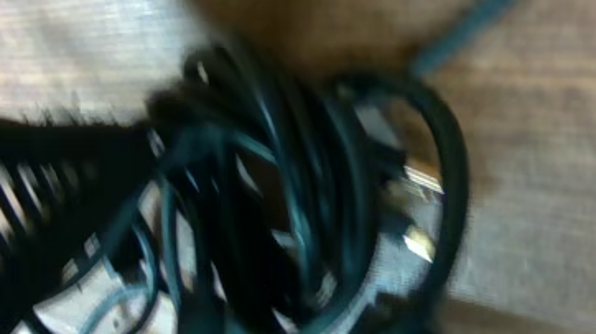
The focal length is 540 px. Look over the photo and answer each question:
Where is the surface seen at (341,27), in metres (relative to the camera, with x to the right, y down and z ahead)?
(0.011, -0.036, 0.140)

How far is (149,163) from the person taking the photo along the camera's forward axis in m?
0.147

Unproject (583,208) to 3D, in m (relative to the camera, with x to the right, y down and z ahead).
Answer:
(0.067, 0.010, 0.123)

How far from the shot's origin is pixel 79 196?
5.28 inches

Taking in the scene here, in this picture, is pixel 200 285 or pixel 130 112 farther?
pixel 130 112

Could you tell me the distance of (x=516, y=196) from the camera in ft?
0.429

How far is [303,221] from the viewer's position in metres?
0.125

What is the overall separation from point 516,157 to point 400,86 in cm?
3.3

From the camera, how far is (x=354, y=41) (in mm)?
140

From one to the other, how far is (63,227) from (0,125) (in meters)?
0.028

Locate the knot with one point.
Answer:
[298,219]

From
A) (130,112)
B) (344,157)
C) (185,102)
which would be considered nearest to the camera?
(344,157)

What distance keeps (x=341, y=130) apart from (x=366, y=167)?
10 mm

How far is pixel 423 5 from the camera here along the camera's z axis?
0.127 metres

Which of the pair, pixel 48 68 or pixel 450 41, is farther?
pixel 48 68

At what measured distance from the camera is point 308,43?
0.484 feet

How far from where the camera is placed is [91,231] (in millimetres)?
135

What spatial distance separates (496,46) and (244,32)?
7.2cm
